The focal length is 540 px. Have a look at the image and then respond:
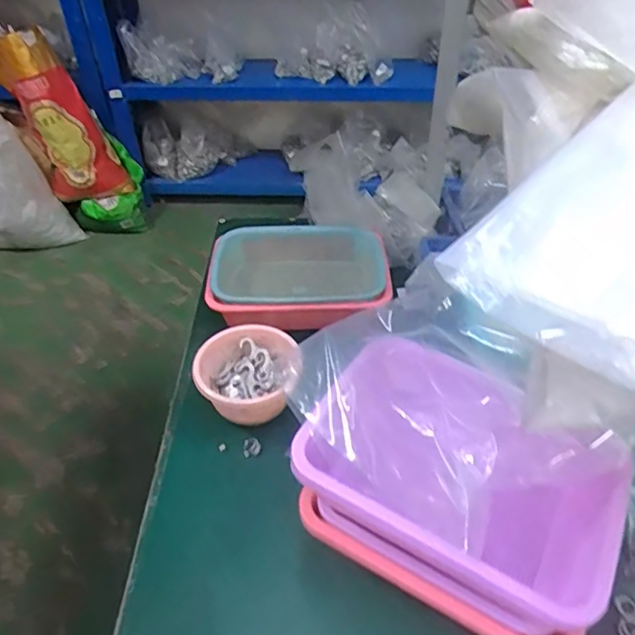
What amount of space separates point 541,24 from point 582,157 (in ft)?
0.520

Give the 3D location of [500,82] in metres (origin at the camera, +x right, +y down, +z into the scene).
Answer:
(0.164, -0.212, 0.486)

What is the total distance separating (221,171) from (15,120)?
0.892 meters

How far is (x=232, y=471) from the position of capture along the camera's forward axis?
73.5 centimetres

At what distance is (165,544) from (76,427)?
116.9cm

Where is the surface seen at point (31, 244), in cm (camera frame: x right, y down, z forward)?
(-120.7, -30.9, 231.2)

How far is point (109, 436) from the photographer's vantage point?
1.668m

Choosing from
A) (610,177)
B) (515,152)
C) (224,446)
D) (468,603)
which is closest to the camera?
(610,177)

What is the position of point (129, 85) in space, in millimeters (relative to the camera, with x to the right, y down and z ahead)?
(-788, -969, 2294)

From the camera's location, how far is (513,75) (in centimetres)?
48.6

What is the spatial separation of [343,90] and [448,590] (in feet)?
7.291

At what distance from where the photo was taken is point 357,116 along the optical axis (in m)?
2.531

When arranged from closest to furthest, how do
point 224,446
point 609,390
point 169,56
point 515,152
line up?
point 609,390 < point 515,152 < point 224,446 < point 169,56

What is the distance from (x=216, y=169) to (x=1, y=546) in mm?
1849

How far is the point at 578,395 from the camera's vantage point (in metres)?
0.272

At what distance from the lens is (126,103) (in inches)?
90.88

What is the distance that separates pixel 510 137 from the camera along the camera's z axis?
0.435 metres

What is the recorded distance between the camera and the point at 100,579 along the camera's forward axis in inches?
52.43

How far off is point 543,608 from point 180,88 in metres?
2.357

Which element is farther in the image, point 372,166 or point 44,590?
point 372,166

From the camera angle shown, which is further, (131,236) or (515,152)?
(131,236)

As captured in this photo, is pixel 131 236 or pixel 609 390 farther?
pixel 131 236

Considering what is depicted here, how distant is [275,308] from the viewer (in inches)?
34.33
